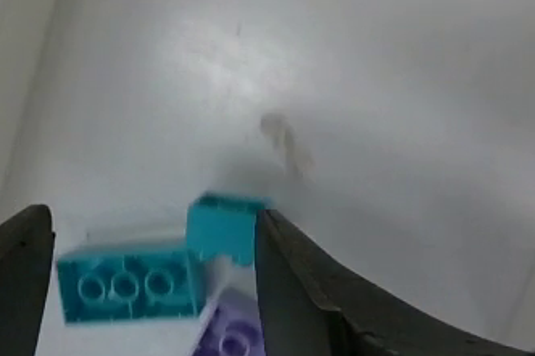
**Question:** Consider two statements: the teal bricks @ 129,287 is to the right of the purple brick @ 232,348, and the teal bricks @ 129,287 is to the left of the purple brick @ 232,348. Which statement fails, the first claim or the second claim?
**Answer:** the first claim

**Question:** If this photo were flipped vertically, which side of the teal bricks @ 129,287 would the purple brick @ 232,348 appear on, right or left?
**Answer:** right

